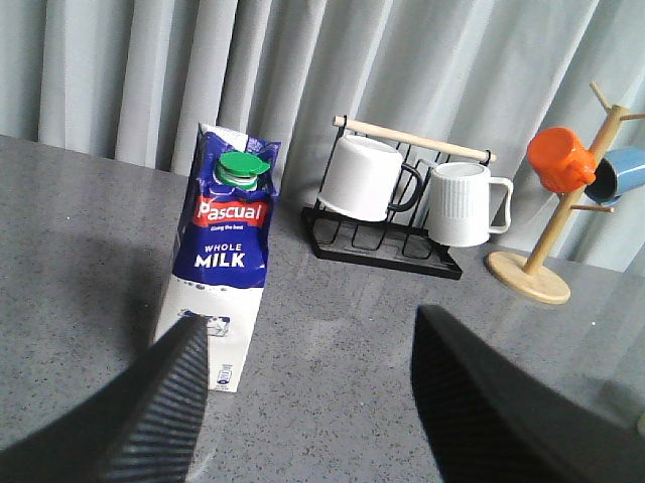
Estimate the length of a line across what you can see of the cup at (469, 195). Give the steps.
Real size ≈ 11.4 cm
Edges: (466, 246), (471, 163)
Size in pixels = √((471 - 466)² + (246 - 163)²) = 83 px
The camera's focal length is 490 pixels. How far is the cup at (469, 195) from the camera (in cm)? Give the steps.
Distance = focal length × real size / size in pixels = 490 × 11.4 / 83 = 67.3 cm
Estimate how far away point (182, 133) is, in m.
0.761
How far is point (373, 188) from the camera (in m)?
0.616
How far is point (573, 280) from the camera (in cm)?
85.3
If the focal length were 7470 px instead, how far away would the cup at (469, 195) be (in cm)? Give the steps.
Distance = focal length × real size / size in pixels = 7470 × 11.4 / 83 = 1026.0 cm
